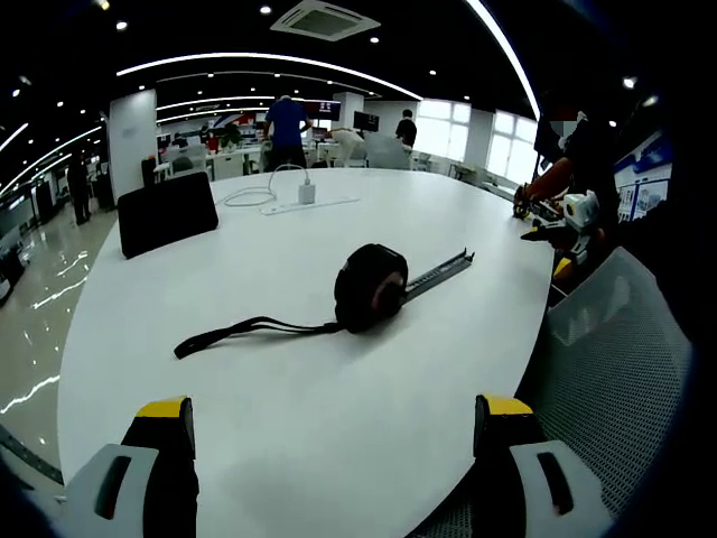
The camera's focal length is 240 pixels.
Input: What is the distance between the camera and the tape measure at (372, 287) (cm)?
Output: Around 22.4 cm.
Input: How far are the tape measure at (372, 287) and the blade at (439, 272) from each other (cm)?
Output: My estimate is 18.3 cm.
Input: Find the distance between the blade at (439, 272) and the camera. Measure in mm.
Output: That's 357 mm.
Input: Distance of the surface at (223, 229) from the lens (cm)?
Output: 45.2 cm.
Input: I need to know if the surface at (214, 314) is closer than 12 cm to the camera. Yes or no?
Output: no
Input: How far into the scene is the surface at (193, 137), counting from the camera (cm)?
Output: Estimated at 414.8 cm.
